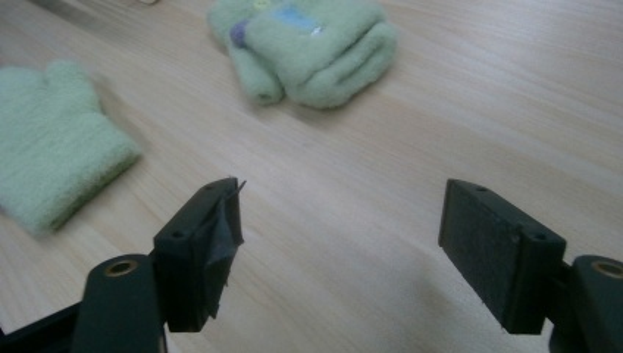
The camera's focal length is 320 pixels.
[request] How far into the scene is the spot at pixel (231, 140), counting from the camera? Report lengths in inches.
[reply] 6.5 inches
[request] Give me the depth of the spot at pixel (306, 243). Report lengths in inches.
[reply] 5.3 inches
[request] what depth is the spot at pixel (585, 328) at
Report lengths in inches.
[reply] 2.1 inches
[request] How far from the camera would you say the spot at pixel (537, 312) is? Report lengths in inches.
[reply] 2.7 inches
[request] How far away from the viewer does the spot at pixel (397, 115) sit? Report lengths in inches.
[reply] 6.3 inches
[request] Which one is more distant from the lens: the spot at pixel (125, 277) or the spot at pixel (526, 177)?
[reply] the spot at pixel (526, 177)
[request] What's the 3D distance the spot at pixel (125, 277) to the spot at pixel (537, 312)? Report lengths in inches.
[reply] 3.3 inches
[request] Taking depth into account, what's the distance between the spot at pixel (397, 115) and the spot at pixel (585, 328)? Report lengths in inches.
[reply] 4.7 inches
